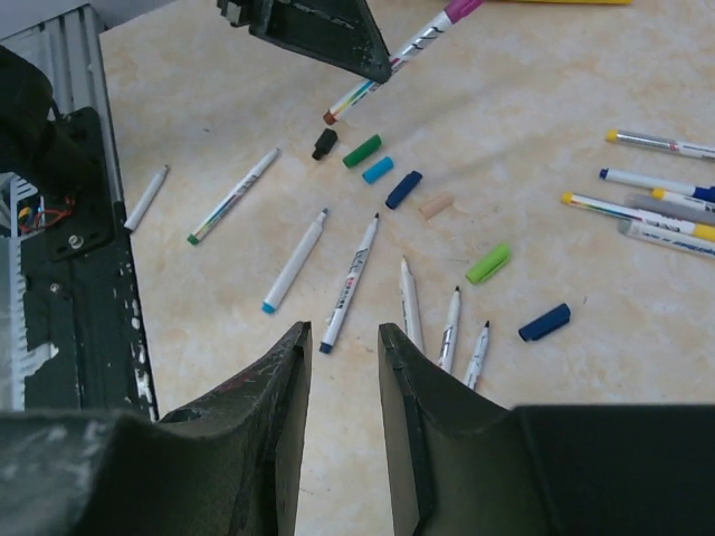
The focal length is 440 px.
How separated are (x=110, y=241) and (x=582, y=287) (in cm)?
44.6

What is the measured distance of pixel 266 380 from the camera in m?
0.09

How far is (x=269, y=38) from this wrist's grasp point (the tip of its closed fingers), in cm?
19.3

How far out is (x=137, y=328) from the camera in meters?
0.40

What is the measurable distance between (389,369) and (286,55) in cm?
49.2

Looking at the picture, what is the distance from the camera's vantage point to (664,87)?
405 mm

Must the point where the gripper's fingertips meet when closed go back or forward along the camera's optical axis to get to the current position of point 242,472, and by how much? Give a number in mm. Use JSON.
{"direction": "back", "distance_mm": 93}

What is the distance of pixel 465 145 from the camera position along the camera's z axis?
0.42 meters

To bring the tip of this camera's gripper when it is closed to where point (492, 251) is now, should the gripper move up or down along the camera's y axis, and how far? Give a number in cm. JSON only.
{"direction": "up", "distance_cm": 3.7}

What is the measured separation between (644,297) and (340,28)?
296 millimetres

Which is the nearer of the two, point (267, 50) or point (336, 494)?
point (336, 494)

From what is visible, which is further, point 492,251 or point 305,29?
point 492,251

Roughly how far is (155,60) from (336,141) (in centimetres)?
28.9

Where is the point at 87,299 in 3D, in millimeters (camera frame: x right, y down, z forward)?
(-262, 27, 422)

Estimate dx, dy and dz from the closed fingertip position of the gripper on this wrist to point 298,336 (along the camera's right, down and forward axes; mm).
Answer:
(-13, -1, -21)

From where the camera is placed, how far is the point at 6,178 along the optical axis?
50.9cm

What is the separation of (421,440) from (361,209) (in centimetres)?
35.0

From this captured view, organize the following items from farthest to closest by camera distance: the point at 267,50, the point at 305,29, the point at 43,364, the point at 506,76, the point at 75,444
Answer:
the point at 267,50
the point at 506,76
the point at 43,364
the point at 305,29
the point at 75,444

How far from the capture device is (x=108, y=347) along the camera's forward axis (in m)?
0.40

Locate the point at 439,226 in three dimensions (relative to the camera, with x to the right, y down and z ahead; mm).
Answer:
(73, -41, 391)

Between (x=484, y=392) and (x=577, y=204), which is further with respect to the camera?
(x=577, y=204)

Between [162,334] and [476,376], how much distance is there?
27.8cm

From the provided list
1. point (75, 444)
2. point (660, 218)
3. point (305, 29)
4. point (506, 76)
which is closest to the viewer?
point (75, 444)

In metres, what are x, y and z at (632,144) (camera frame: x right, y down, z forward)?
(0.246, -0.114, 0.387)

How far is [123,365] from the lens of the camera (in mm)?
391

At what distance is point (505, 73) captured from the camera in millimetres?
444

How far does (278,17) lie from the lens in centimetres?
25.2
